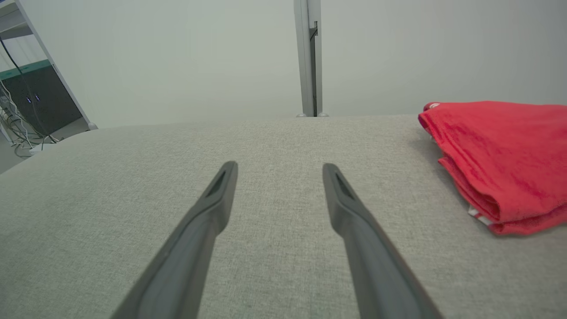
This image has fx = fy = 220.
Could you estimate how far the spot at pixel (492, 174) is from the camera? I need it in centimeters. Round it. 18
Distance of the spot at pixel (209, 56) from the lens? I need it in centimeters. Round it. 68
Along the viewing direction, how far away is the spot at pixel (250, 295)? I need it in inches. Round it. 6
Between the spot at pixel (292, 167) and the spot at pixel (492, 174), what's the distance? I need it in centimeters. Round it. 19
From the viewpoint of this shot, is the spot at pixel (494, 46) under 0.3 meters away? nope
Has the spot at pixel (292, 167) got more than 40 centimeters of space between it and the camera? nope
